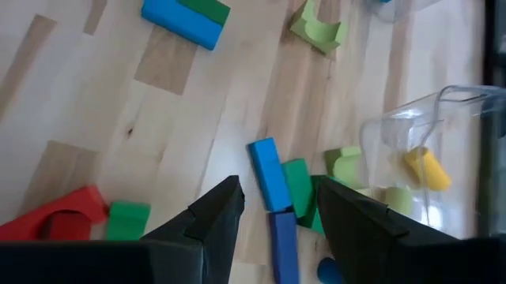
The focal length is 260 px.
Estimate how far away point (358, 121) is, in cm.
34.3
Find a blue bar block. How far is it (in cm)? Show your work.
Position in the image: (262, 150)
Opposite edges: (260, 140), (280, 210)
Apparent span = sqrt((280 - 260)^2 + (210 - 140)^2) = 73 px
True span: about 7.7 cm
Distance from the camera = focal length * true span / apparent span = 260 * 7.7 / 73 = 27.4 cm
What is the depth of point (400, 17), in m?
0.404
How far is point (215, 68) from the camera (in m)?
0.274
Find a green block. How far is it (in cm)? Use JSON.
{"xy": [129, 213], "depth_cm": 20.2}
